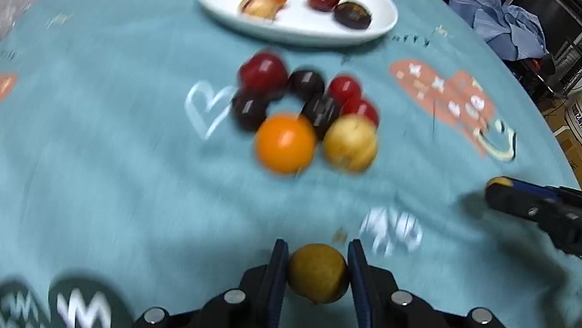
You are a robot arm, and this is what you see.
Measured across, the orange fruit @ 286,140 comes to 3.9 cm.
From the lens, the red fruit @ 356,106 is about 19.5 cm away.
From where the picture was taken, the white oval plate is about 21.6 cm away.
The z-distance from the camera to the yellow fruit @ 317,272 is 10.5 cm.
